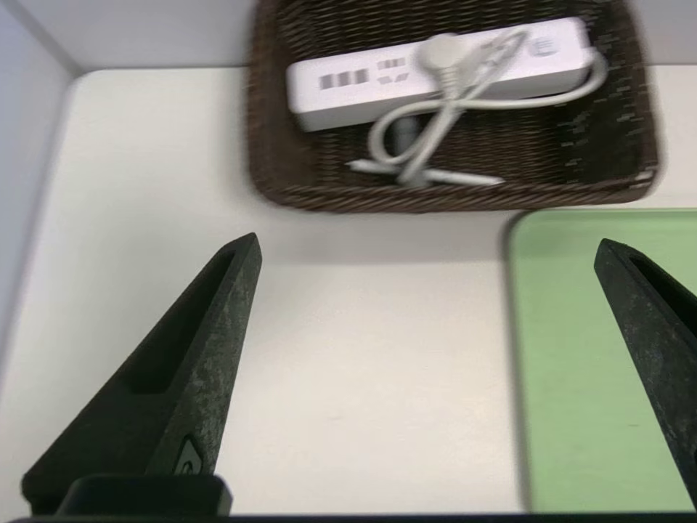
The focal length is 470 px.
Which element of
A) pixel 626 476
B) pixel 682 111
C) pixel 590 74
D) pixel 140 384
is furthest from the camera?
pixel 682 111

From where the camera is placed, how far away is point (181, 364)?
0.08 meters

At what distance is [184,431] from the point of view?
3.09 inches

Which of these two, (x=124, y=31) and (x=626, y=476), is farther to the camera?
(x=124, y=31)

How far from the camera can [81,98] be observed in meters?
0.50

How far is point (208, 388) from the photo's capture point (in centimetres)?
8.9

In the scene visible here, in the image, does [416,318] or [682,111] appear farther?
[682,111]

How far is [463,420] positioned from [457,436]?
0.01 m

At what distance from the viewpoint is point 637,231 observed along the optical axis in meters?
0.40

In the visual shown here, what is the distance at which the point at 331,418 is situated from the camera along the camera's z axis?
0.37 meters

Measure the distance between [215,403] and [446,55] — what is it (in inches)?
13.71

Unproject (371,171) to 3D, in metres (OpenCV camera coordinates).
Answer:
(0.021, -0.080, 0.421)

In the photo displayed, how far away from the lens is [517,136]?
0.43 meters

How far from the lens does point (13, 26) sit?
0.44 meters

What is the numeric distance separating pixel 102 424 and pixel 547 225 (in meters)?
0.40

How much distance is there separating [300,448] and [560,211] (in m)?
0.30

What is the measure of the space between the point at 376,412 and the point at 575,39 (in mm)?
344

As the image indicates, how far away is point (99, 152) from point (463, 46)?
1.166 feet

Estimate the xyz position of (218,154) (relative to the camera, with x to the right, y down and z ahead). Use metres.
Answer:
(-0.123, -0.103, 0.463)

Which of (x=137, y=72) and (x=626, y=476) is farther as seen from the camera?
(x=137, y=72)

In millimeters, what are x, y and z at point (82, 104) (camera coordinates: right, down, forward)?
(-267, -158, 497)

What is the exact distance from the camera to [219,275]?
108 mm

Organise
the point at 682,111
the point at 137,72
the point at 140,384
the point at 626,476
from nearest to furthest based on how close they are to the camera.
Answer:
the point at 140,384, the point at 626,476, the point at 682,111, the point at 137,72
